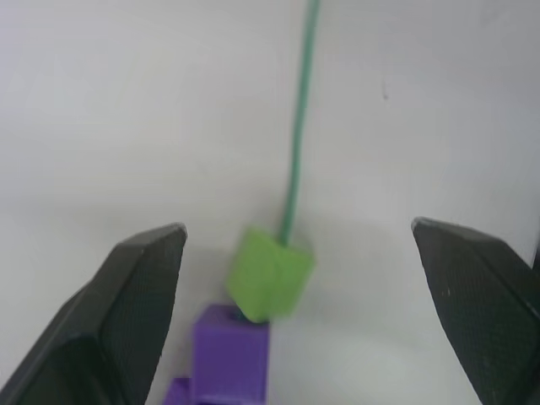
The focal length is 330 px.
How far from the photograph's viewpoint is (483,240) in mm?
76

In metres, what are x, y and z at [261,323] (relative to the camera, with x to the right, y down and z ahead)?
(-0.003, 0.041, 0.111)

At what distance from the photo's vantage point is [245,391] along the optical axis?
0.349ft

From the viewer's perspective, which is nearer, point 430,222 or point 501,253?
point 501,253

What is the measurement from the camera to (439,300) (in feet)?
0.280

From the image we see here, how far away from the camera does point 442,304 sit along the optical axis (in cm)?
8.3

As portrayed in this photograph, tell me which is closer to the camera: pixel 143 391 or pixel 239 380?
pixel 143 391

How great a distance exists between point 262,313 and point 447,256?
0.060m

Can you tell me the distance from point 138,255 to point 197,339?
1.97 inches

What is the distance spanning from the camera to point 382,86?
12.8 cm

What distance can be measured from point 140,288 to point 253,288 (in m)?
0.050

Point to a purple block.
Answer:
[229,353]

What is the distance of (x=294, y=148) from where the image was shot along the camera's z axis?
12.8cm

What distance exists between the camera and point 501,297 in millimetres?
63

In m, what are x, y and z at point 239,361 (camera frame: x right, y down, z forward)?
(-0.010, 0.052, 0.107)

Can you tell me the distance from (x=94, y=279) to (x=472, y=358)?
0.083 meters

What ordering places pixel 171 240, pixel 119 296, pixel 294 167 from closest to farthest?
pixel 119 296
pixel 171 240
pixel 294 167

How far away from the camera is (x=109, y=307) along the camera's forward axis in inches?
2.32
